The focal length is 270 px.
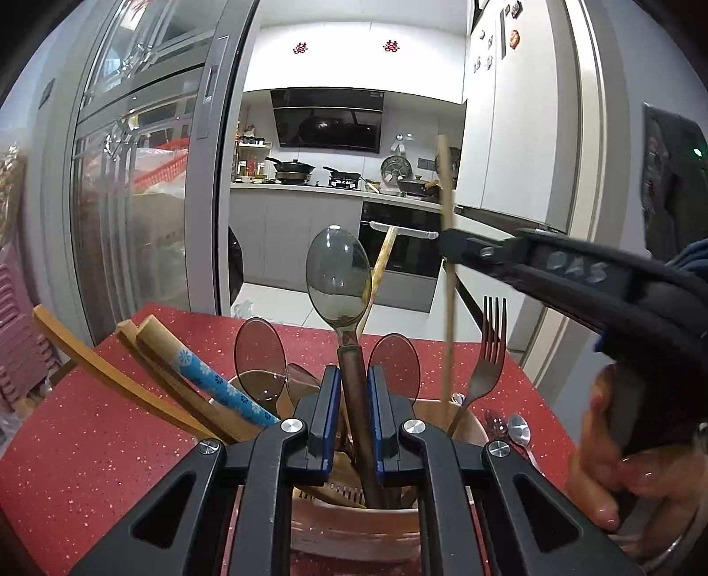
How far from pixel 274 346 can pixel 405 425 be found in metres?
0.099

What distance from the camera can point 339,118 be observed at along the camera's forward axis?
1.835 meters

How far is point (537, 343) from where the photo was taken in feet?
1.353

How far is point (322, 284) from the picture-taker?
0.133 meters

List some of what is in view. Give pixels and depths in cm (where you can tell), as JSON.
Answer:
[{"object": "utensil holder", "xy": [354, 527], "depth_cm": 10.5}, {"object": "large spoon", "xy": [339, 277], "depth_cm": 13.5}, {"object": "red table", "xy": [111, 465]}, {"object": "fork", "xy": [489, 350], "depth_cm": 14.5}]

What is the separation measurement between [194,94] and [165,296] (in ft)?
1.663

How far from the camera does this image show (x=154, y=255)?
0.551 m

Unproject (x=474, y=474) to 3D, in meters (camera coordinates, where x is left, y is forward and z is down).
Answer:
(-0.034, 0.063, 0.050)

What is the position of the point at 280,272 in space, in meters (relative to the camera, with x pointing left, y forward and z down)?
(0.574, 1.971, -0.228)

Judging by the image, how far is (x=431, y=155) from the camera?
1.931 meters

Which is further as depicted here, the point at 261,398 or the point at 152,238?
the point at 152,238

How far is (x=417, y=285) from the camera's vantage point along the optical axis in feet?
6.144

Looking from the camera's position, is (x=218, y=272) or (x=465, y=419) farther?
(x=218, y=272)

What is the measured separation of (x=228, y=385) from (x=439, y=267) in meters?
1.842

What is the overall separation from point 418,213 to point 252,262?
1263 mm

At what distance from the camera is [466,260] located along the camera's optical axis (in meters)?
0.137

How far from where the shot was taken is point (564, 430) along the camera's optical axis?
0.275m

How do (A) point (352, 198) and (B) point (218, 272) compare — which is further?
(A) point (352, 198)
